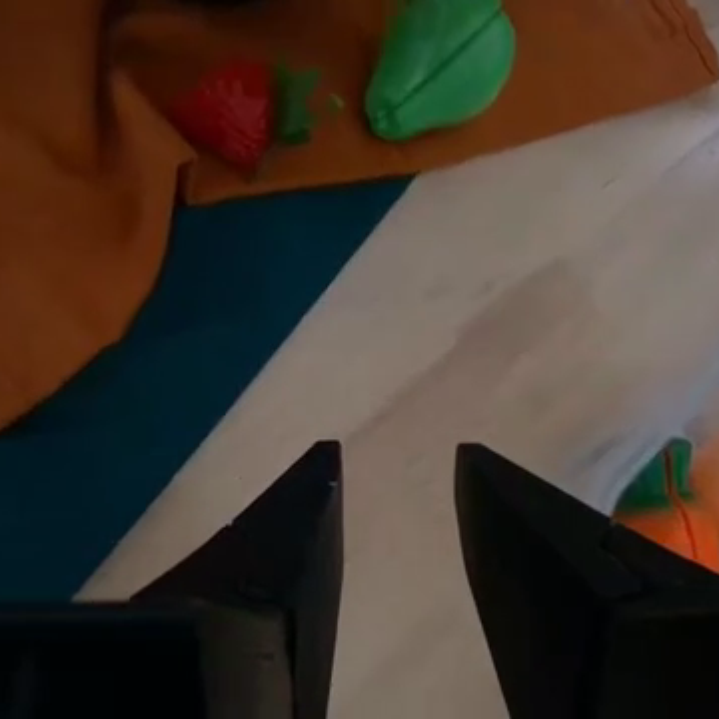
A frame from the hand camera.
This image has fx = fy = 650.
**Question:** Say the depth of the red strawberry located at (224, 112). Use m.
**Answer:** 0.203 meters

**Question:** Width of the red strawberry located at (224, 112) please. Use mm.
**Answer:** 27 millimeters

